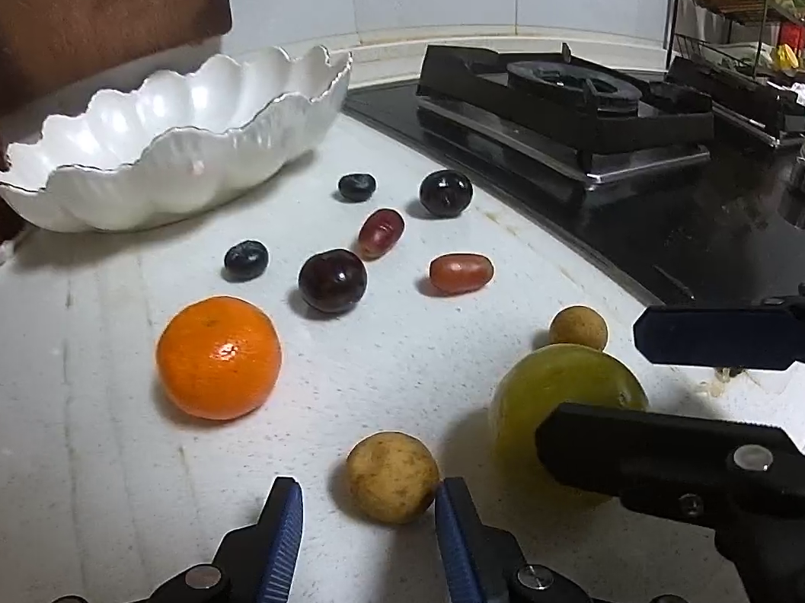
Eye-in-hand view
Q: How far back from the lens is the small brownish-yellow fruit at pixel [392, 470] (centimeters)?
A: Approximately 12.6 cm.
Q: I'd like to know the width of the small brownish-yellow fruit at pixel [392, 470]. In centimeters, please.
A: Approximately 2.5 cm.
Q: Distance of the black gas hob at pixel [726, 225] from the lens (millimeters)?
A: 237 mm, roughly.
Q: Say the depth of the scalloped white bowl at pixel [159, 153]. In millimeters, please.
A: About 196 mm.
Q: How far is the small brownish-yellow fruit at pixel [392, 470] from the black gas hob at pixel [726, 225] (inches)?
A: Around 11.4 in.
